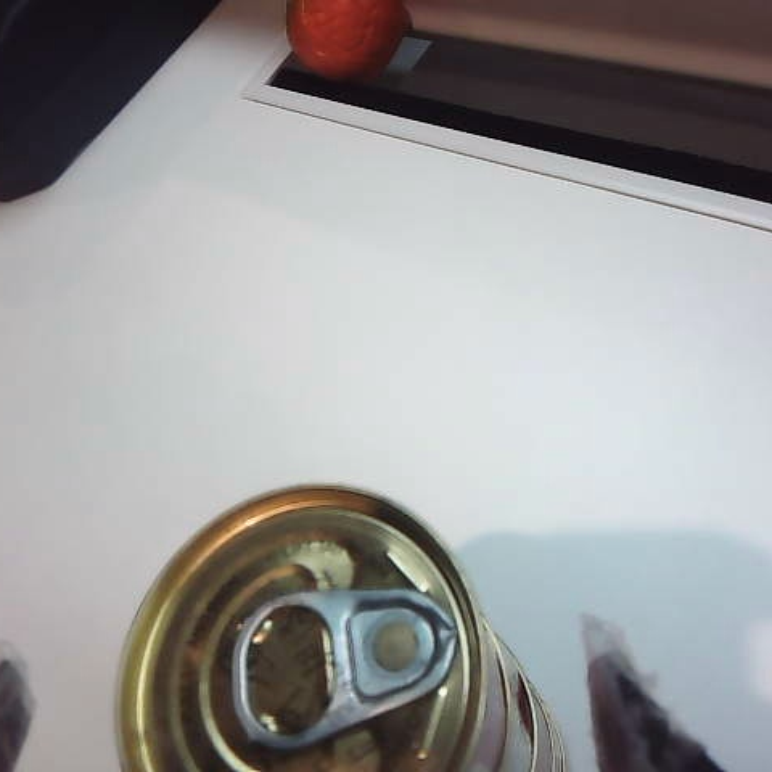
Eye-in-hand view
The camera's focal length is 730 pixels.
end effector approach offset of the orange-red fruit: 15.9 in
the orange-red fruit up/down from approach axis (gripper frame): 1.2 in up
